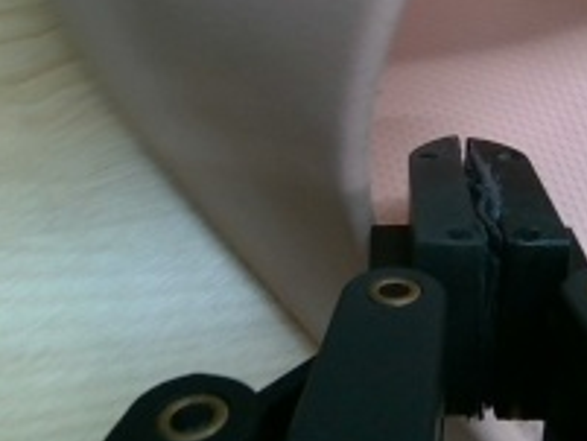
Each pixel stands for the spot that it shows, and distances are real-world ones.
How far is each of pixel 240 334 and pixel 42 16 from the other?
3.22 inches

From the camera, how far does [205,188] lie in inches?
5.12

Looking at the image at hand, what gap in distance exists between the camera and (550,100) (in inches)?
5.99

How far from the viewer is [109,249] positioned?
0.132m

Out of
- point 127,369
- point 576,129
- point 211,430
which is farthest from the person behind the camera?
point 576,129

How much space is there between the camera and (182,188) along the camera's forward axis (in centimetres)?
13.7

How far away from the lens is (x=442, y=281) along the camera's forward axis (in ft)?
0.263

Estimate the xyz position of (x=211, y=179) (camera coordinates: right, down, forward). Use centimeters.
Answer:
(-1.5, -0.8, 12.3)

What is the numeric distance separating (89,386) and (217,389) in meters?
0.067

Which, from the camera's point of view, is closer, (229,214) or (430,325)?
(430,325)

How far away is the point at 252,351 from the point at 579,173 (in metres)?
0.086

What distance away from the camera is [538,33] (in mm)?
156

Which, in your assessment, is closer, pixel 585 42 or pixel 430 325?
pixel 430 325

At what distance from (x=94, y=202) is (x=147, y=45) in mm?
43

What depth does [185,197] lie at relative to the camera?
13.6 centimetres

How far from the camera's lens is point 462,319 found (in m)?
0.080

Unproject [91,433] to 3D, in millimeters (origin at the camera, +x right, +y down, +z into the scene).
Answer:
(-35, 38, 122)

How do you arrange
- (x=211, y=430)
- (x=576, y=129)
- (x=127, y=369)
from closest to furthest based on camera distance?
(x=211, y=430) → (x=127, y=369) → (x=576, y=129)

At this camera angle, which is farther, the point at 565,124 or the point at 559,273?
the point at 565,124

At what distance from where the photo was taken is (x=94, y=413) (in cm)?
12.3

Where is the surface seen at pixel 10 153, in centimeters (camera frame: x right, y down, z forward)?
(-5.5, -1.4, 13.6)

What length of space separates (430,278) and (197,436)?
0.032m

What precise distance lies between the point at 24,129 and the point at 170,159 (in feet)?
0.098
